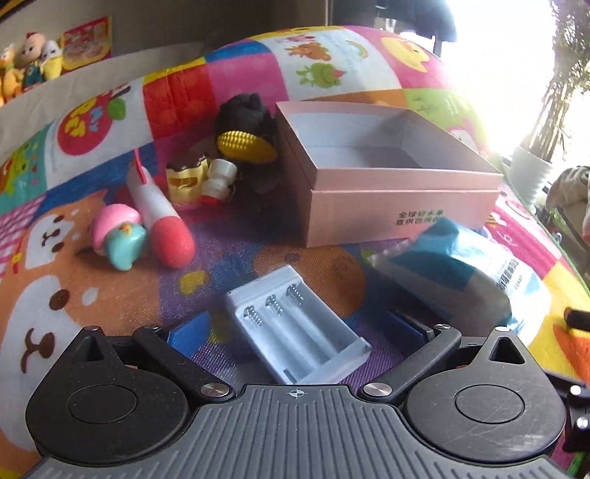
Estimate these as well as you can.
distance from camera to the white battery holder located at (295, 332) - 13.7cm.
line length point (439, 259) to the white battery holder located at (295, 332) - 9.8cm.
closer to viewer point (253, 66) vs point (295, 293) - Point (295, 293).
less depth (point (330, 196) vs point (420, 161)) - Point (330, 196).
point (439, 259) vs point (161, 237) nearer - Point (439, 259).
